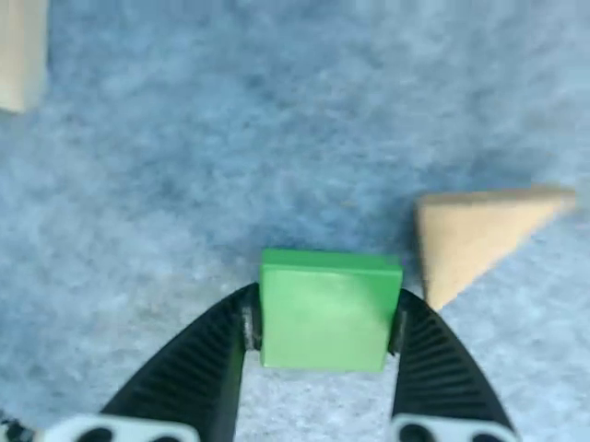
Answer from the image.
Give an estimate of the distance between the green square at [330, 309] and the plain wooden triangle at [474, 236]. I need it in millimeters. 42mm
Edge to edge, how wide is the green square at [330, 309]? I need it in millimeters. 35mm
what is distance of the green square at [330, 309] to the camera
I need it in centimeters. 11cm
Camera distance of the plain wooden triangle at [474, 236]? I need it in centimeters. 11cm
